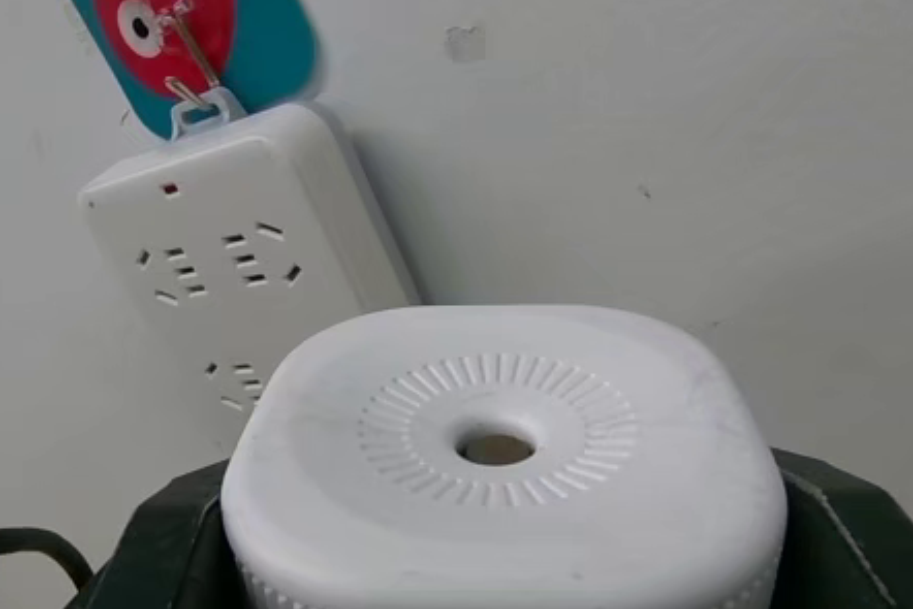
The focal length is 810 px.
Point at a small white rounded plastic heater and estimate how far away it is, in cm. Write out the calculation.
Location: (505, 519)
Edges: (246, 590), (769, 590)
Apparent span = 769 - 246 = 523 px
Real span ~ 4.6 cm
Distance = focal length * real span / apparent span = 810 * 4.6 / 523 = 7.1 cm
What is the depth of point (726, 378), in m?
0.093
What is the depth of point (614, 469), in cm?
7.9
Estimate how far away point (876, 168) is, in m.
0.178
